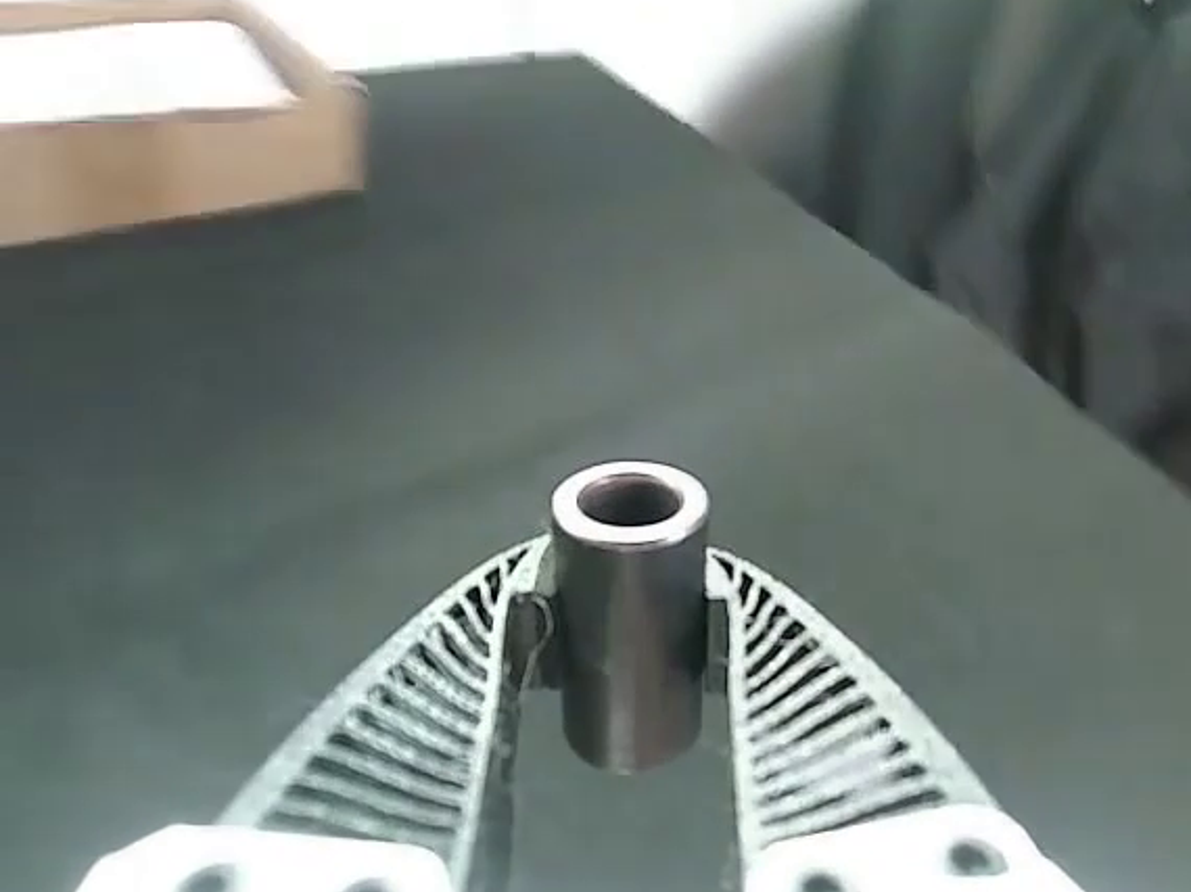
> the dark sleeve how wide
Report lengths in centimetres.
2.0 cm
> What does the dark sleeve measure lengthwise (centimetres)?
4.2 cm
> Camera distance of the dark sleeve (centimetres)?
11.7 cm
